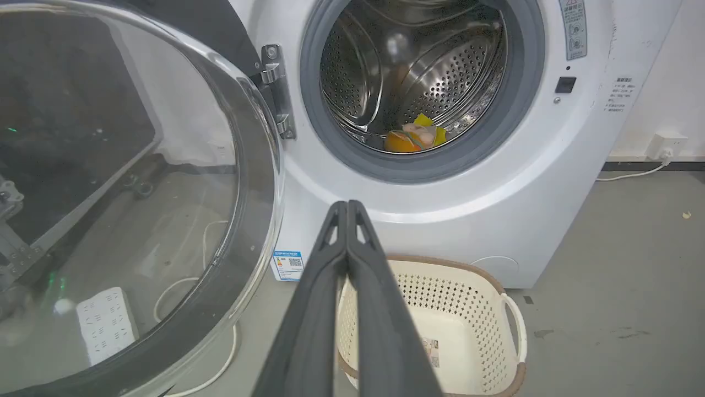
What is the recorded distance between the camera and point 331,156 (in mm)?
471

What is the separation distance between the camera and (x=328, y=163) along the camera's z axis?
480 mm

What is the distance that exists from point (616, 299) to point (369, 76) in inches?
32.59

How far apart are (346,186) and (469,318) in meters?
0.388

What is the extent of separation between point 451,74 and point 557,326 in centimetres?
64.5

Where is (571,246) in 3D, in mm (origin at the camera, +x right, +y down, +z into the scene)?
(620, 152, 738)

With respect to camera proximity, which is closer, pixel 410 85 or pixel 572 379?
pixel 572 379

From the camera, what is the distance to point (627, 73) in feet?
1.083

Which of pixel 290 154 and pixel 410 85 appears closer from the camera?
pixel 290 154

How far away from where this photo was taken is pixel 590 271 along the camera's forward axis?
670 mm

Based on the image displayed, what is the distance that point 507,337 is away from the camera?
0.436 meters

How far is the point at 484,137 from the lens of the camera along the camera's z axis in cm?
43.1

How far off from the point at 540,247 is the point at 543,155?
0.210 m

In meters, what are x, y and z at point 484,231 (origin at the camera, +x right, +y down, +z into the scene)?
(0.256, 0.074, 0.513)

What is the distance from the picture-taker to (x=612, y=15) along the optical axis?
0.982 ft

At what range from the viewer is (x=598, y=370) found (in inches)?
19.41

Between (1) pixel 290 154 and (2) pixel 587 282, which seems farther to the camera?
(2) pixel 587 282

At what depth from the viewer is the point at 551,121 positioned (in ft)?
1.304

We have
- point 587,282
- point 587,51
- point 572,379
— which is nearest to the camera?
point 587,51

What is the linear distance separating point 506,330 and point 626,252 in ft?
1.853

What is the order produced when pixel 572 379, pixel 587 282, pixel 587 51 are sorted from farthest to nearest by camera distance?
pixel 587 282, pixel 572 379, pixel 587 51

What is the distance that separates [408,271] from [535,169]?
0.307m

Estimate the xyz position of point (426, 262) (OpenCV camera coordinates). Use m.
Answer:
(0.155, 0.144, 0.553)
